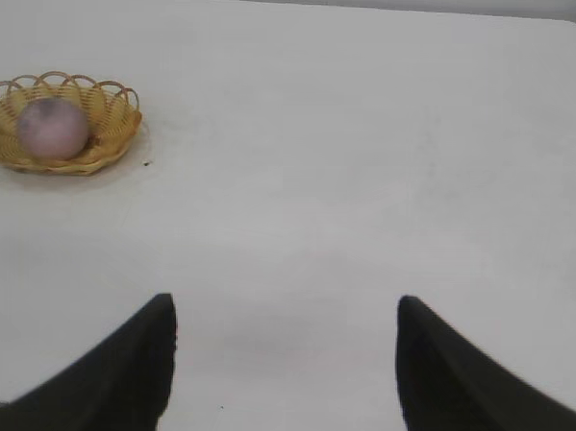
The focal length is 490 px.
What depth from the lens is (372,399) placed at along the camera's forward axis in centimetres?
32.5

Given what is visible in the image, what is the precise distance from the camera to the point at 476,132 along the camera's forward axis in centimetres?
49.3

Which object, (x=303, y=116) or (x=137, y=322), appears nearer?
(x=137, y=322)

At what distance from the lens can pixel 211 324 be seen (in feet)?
1.18

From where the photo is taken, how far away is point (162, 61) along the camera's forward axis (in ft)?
1.89

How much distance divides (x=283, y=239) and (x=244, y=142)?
0.13m

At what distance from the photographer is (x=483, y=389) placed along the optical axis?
0.08 meters

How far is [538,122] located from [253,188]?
0.986 ft

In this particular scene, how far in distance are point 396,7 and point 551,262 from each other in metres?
0.45

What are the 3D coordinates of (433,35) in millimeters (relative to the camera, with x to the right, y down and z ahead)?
(181, -226, 613)

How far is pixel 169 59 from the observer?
58.1cm

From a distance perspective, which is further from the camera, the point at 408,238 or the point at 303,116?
the point at 303,116

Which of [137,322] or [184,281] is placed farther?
[184,281]

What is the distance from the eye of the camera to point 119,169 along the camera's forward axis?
46.2 centimetres

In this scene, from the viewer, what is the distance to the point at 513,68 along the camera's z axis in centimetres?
56.5

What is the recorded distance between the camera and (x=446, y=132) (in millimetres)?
493

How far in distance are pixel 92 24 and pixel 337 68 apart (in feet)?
1.05

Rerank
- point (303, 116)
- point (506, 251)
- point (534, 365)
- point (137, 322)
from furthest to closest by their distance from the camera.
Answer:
point (303, 116) → point (506, 251) → point (534, 365) → point (137, 322)

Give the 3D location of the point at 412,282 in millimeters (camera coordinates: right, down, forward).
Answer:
(95, 52, 381)

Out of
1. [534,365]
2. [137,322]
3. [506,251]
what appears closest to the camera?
[137,322]

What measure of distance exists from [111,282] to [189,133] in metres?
0.18

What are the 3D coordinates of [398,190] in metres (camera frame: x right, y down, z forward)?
(0.099, -0.023, 0.443)

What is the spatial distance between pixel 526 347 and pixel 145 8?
0.60 m
